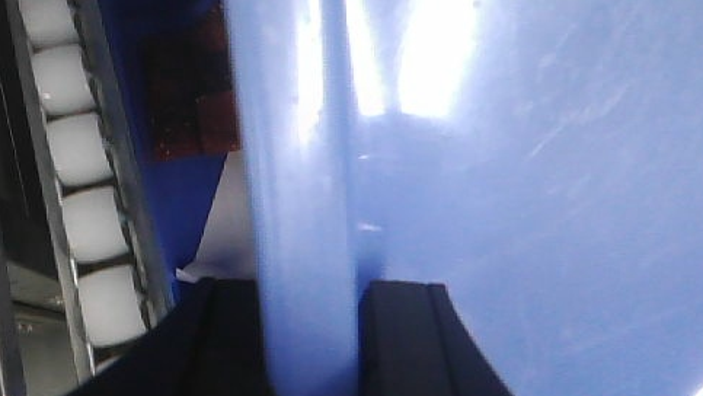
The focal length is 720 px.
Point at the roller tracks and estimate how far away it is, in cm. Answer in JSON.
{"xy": [63, 93], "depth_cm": 32.9}
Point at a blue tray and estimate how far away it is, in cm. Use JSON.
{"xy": [556, 150], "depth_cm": 14.8}
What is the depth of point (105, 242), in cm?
30.8
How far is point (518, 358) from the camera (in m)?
0.166
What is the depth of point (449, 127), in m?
0.139
